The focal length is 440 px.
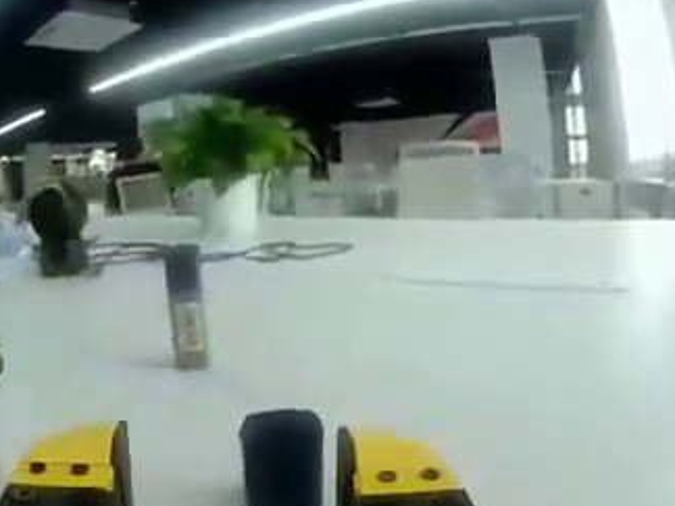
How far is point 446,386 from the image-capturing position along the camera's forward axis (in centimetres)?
24.0

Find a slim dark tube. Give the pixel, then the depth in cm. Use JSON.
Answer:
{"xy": [182, 305], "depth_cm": 26.9}

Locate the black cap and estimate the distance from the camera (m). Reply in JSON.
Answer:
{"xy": [284, 463], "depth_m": 0.139}

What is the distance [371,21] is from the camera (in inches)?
156.30

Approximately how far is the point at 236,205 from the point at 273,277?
0.45 meters

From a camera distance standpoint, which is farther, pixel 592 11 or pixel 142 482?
pixel 592 11

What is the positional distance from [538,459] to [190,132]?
2.837 ft

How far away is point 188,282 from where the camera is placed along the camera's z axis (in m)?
0.27

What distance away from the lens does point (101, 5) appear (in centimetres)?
297.0

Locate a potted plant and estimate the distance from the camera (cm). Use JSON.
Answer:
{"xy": [226, 161], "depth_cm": 86.6}

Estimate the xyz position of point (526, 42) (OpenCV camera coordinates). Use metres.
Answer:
(2.140, -2.161, 4.074)

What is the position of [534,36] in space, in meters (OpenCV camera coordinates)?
(2.257, -2.241, 4.056)

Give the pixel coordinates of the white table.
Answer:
(648, 371)

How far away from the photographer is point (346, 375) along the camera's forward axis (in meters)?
0.26

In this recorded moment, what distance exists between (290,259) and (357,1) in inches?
141.64

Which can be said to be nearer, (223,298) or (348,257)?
(223,298)

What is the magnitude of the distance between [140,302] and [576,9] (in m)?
4.88

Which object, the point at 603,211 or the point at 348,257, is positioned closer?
the point at 348,257

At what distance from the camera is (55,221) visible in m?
0.54

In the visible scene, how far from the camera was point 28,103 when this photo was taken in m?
4.31

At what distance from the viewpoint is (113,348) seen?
0.31 metres
